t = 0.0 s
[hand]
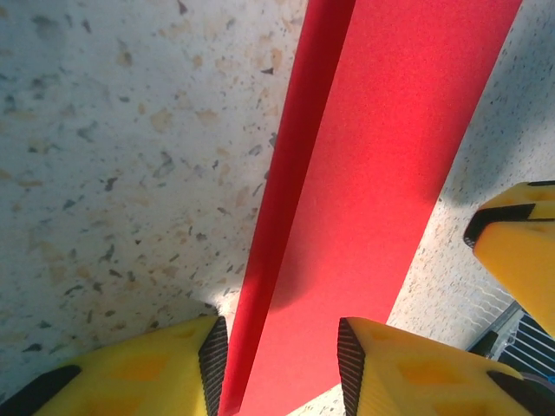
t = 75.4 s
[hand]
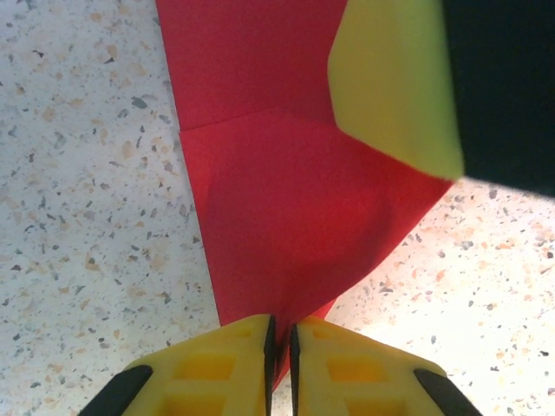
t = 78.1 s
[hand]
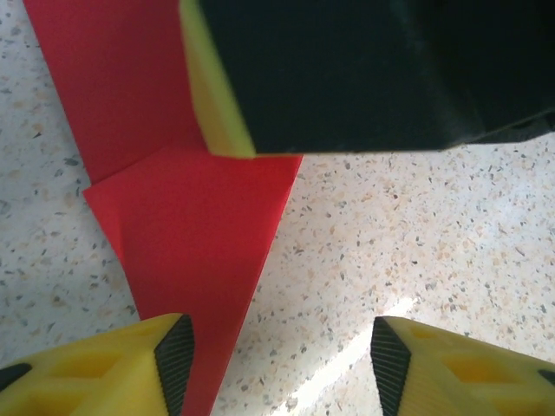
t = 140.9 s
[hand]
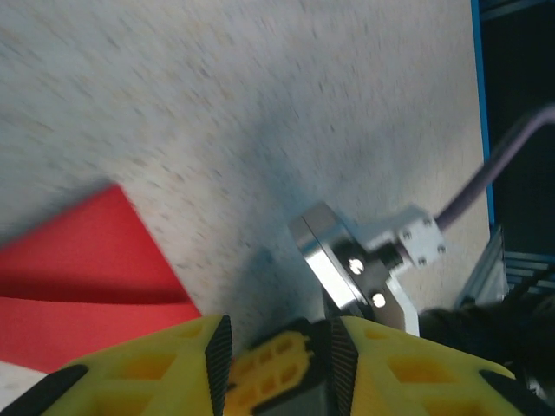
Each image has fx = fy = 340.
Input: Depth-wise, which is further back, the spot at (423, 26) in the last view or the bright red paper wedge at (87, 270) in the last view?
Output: The spot at (423, 26) in the last view.
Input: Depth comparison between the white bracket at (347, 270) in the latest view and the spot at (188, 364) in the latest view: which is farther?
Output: The white bracket at (347, 270) in the latest view.
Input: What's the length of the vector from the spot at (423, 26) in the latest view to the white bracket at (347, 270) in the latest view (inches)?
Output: 13.6 inches.
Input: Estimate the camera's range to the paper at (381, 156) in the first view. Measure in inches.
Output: 4.3 inches.
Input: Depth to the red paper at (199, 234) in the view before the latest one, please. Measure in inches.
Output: 5.3 inches.
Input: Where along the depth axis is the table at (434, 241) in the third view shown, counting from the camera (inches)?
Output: 6.3 inches.
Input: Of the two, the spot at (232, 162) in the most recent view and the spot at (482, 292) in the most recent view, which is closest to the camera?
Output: The spot at (232, 162) in the most recent view.
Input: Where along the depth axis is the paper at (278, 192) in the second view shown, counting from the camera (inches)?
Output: 4.1 inches.
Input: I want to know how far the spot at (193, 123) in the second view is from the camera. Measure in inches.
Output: 4.1 inches.
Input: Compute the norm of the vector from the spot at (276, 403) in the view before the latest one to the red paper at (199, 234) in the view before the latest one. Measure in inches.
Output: 2.9 inches.
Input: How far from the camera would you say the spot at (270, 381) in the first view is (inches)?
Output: 4.8 inches.
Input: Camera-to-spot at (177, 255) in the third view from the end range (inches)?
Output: 4.1 inches.
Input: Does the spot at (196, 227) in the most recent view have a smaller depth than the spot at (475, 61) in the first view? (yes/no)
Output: No.
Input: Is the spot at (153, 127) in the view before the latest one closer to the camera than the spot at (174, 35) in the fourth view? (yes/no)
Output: Yes.
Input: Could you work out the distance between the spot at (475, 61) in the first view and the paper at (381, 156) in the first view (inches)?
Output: 2.2 inches.
